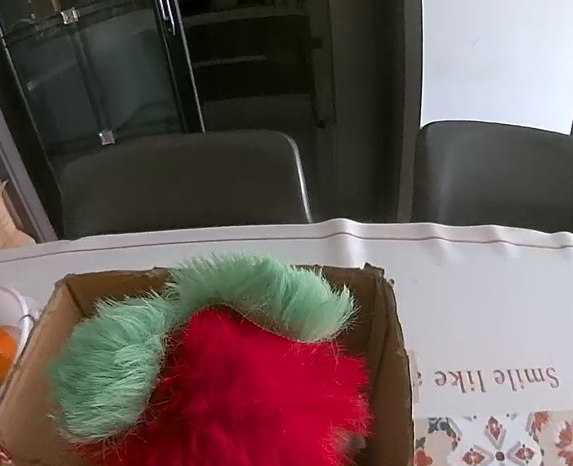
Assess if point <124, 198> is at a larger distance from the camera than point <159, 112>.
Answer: no
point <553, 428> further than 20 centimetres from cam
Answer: yes
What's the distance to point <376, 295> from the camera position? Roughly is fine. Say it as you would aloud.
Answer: twenty-seven centimetres
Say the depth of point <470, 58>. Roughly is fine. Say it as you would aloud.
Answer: one hundred seventeen centimetres
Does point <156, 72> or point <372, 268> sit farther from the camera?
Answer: point <156, 72>
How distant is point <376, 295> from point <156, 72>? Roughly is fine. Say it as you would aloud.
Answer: one hundred thirty-two centimetres
